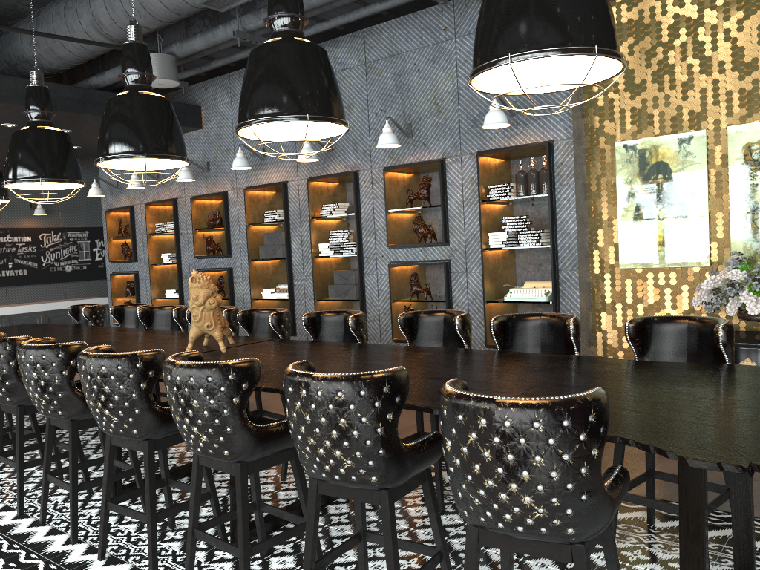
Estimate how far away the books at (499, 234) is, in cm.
616.7
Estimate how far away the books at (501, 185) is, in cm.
617.1
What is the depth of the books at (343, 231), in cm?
747.4
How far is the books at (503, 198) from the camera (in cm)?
617.0
